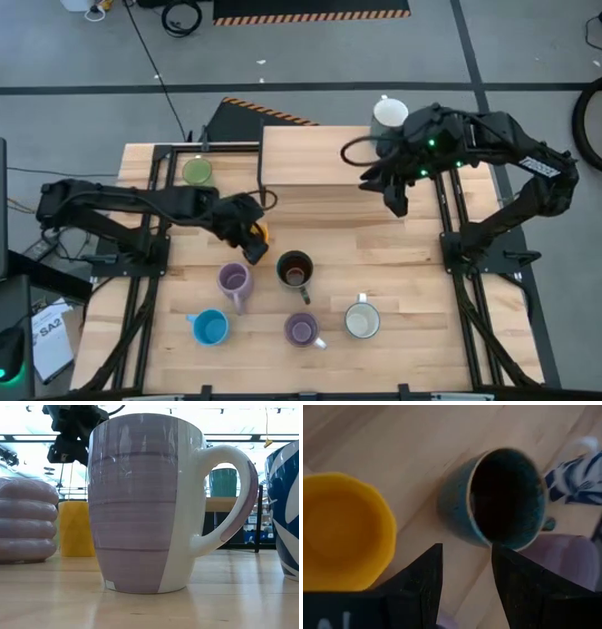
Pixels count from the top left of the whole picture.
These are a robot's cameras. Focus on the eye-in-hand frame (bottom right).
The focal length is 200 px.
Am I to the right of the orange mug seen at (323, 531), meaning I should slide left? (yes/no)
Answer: Yes.
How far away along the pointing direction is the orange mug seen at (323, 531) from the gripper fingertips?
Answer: Roughly 10.1 centimetres ahead of the tips.
